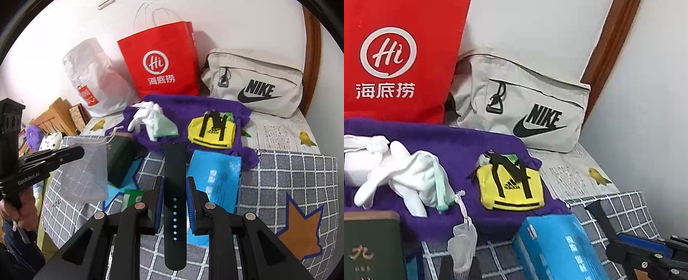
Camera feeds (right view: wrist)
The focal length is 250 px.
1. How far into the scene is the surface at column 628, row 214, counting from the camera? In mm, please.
Approx. 495 millimetres
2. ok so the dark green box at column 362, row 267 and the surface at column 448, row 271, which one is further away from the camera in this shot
The dark green box at column 362, row 267
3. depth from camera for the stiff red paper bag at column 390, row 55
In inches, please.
Approx. 12.8 inches
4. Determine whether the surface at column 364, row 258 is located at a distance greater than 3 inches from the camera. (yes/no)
Yes
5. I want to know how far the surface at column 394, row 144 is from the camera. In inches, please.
Approx. 12.1 inches
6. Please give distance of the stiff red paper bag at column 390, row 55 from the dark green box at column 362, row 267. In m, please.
Approx. 0.301 metres
